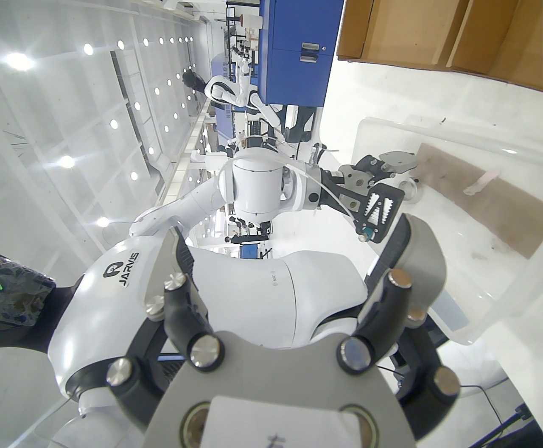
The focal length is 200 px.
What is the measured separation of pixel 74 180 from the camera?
3445mm

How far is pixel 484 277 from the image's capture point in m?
0.263

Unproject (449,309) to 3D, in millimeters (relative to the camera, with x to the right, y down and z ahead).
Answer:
(248, 139, 291)

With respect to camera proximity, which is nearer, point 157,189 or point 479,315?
point 479,315

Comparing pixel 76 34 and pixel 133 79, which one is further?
pixel 133 79

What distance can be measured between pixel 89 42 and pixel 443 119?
6070mm

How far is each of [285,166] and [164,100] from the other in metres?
7.421

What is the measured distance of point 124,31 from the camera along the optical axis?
169.87 inches

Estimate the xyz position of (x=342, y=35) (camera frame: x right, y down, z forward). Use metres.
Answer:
(0.143, -0.411, 0.451)

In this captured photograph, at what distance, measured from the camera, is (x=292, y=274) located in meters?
0.483

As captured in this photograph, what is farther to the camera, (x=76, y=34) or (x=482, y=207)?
(x=76, y=34)

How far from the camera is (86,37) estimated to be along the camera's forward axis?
134.65 inches

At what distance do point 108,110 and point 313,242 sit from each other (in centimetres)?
515.5

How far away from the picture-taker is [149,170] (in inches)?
214.12

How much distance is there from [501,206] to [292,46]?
132.3 centimetres

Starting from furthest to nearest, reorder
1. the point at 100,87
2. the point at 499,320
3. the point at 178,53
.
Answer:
the point at 178,53
the point at 100,87
the point at 499,320

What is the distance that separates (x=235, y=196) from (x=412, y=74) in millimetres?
378

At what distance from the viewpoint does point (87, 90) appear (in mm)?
3581

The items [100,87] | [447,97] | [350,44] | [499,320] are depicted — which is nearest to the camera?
[499,320]

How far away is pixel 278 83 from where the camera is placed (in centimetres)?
121.5

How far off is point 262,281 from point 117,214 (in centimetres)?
532.6

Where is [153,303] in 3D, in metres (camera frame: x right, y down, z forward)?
(-0.051, 0.036, 0.079)

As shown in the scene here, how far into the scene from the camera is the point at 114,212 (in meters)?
4.290
